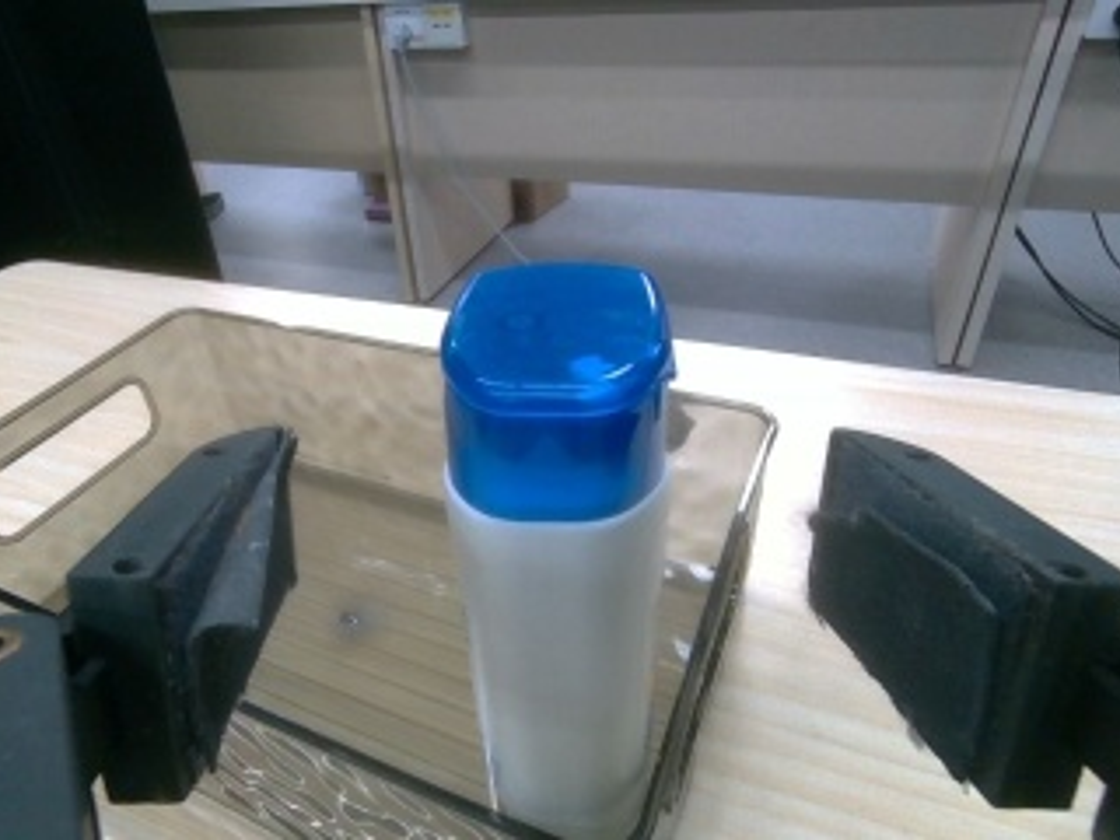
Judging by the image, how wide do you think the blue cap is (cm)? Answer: 2.8 centimetres
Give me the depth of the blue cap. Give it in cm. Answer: 10.0 centimetres
